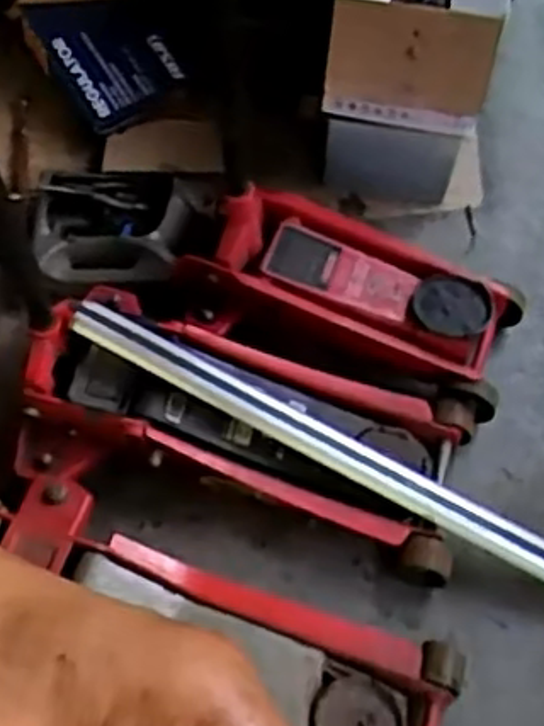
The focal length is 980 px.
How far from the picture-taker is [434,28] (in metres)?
1.292

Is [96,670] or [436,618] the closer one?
[96,670]

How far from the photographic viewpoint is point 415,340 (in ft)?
4.668

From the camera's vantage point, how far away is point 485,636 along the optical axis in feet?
4.283

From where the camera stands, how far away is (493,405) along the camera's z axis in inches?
56.59

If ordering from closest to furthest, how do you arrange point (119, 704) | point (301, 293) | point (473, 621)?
point (119, 704), point (473, 621), point (301, 293)

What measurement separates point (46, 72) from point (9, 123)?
0.146 meters

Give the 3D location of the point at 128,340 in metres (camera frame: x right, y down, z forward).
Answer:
(-0.196, -0.031, 1.324)

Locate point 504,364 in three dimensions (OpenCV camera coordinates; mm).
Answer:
(351, 0, 1530)

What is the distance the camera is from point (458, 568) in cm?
134.1

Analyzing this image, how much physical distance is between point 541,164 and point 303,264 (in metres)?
0.529

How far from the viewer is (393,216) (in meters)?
1.660

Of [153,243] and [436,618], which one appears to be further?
[153,243]

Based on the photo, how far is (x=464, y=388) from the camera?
1394 millimetres

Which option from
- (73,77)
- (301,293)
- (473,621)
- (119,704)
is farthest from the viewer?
(73,77)

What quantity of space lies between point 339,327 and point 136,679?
4.118ft

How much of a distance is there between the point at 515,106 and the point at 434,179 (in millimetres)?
269

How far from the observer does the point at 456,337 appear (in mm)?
1412

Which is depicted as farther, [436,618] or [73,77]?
[73,77]

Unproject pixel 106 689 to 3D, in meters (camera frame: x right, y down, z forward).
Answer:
(-0.032, 0.063, 0.192)

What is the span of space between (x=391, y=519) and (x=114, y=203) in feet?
2.209

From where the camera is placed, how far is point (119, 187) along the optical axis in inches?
63.23

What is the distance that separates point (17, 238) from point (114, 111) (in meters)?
0.652
